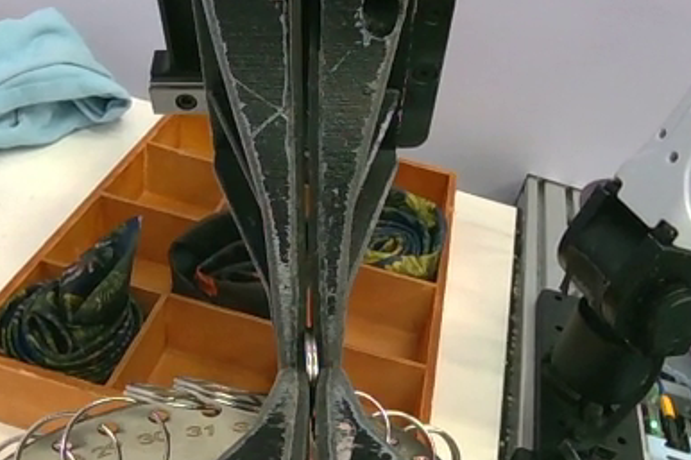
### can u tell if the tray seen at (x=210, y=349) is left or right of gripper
Left.

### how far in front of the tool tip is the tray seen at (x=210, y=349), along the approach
Approximately 17.6 centimeters.

